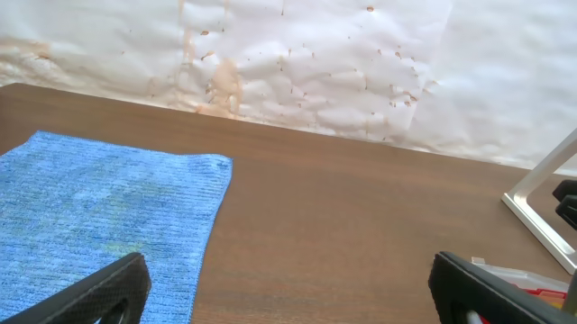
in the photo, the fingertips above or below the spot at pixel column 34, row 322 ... above
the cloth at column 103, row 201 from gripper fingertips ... 31.8cm
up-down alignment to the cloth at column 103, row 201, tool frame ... 11.6cm down
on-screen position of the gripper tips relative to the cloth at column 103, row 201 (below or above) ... below
